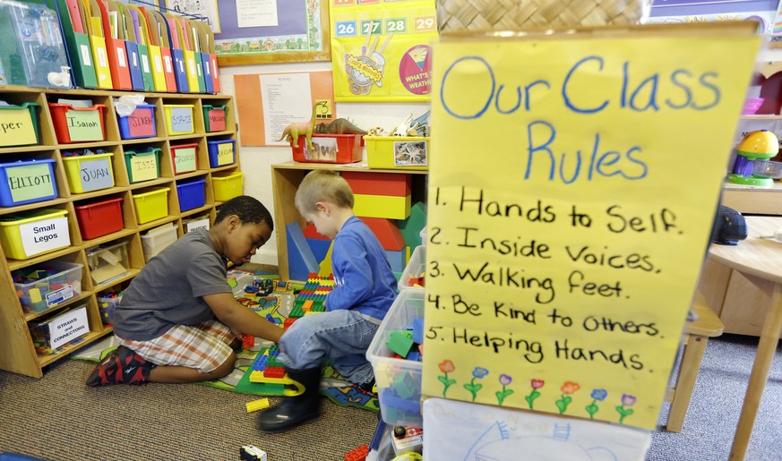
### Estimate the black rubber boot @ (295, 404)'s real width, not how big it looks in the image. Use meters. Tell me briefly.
I'd put it at 0.08m.

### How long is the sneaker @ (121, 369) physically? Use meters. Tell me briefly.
It's about 0.19m long.

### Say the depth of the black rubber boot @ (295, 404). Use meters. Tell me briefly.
Its depth is about 1.26m.

